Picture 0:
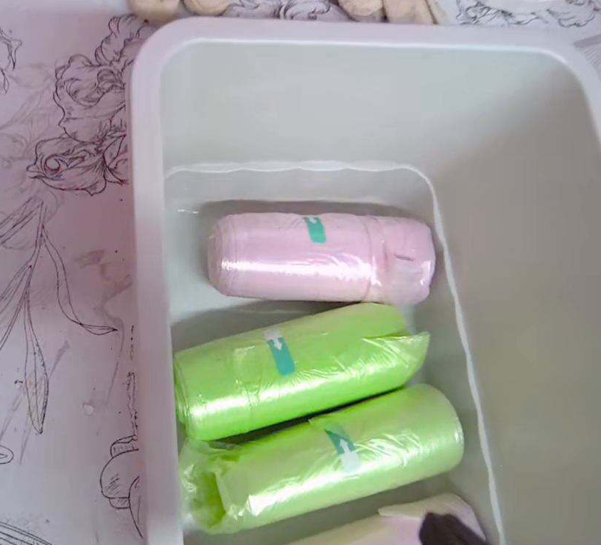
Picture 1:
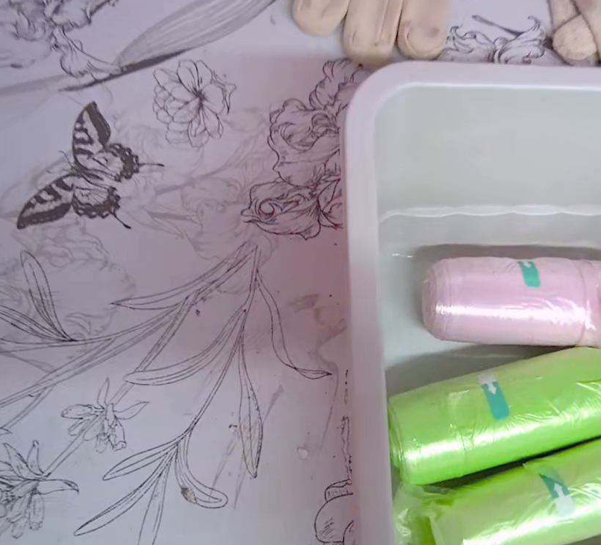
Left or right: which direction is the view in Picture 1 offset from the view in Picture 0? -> Left.
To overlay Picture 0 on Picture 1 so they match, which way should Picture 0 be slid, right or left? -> Right.
